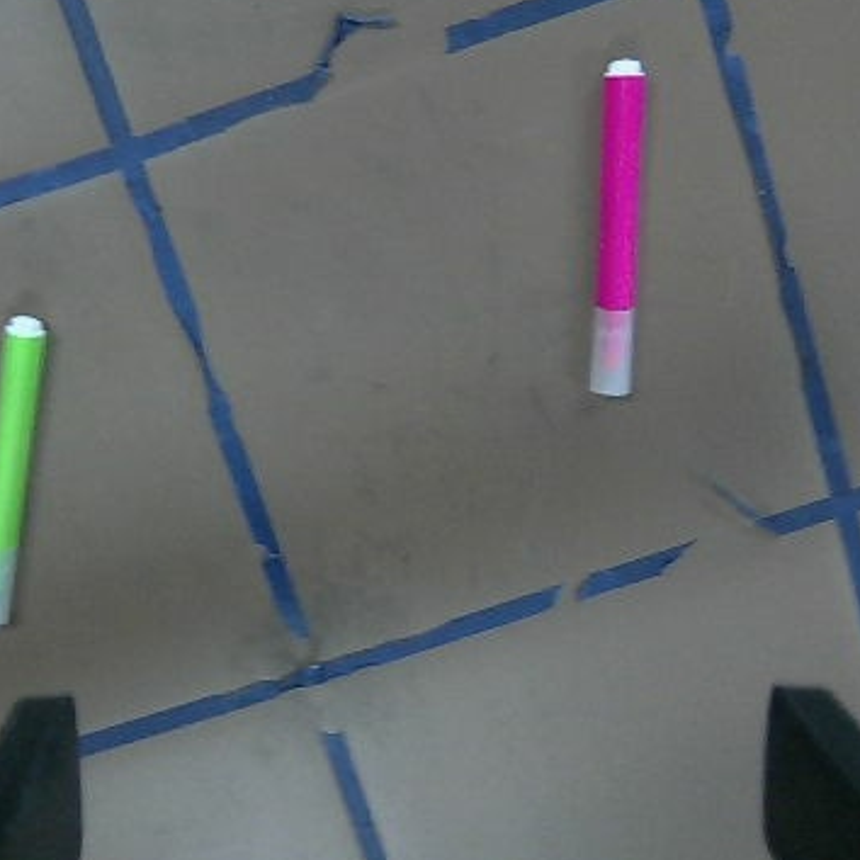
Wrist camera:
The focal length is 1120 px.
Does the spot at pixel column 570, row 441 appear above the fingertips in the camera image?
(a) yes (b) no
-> (a)
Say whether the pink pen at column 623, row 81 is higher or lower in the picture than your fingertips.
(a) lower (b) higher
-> (b)
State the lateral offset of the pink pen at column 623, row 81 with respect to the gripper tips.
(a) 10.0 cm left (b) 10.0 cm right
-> (b)
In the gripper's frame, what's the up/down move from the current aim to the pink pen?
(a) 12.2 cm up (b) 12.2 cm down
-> (a)
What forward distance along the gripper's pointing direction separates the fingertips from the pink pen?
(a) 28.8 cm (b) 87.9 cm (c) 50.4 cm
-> (a)
